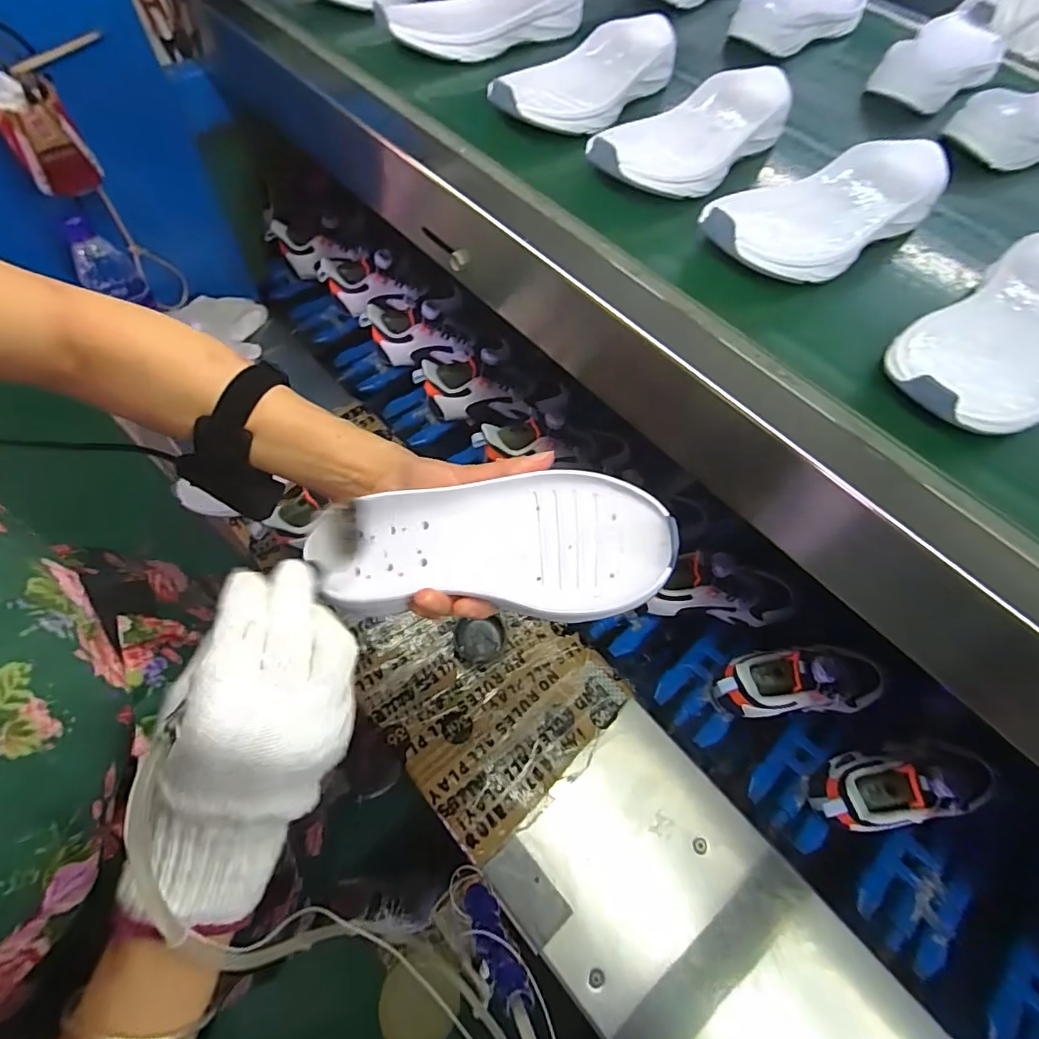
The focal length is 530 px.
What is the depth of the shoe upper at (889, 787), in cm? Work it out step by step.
Endpoints: (806, 800), (994, 772)
Physical size ≈ 19.9 cm
Apparent size = sqrt((994 - 806)^2 + (800 - 772)^2) = 190 px
Depth = focal length * physical size / apparent size = 530 * 19.9 / 190 = 55.5 cm
